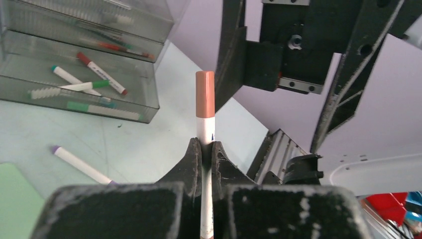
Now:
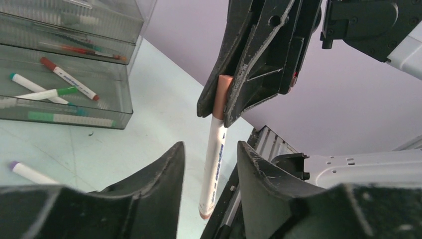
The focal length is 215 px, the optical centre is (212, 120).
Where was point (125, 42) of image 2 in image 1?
[155, 41]
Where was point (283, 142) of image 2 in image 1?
[297, 146]
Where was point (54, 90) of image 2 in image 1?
[90, 83]
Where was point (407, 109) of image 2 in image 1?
out of view
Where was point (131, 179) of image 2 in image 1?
on the gripper
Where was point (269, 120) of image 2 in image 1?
[283, 123]
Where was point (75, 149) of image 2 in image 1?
[106, 139]
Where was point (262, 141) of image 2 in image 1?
[276, 144]
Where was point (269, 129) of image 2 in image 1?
[283, 133]
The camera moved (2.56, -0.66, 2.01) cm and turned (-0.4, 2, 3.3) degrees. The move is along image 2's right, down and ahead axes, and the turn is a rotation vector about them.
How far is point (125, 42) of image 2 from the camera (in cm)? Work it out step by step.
In image 1: (155, 41)
Lens distortion: small
Corrected for the turn = (155, 41) rotated by (0.4, -2, -3.3) degrees = (142, 42)
Shift in x = 142 − 125 = 17 px
Pixels from centre = 142 − 212 = -70 px
Depth = (focal length × move right − pixels from centre × move ahead) / shift = (215 × 2.56 − (-70) × 2.01) / 17 = (550.4 − (-140.7)) / 17 = 691.1 / 17 = 40.7 cm
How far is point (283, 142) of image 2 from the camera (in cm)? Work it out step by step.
In image 1: (297, 146)
Lens distortion: small
Corrected for the turn = (297, 146) rotated by (0.4, -2, -3.3) degrees = (290, 139)
Shift in x = 290 − 283 = 7 px, too small to triangulate
Depth ≈ 68.0 cm
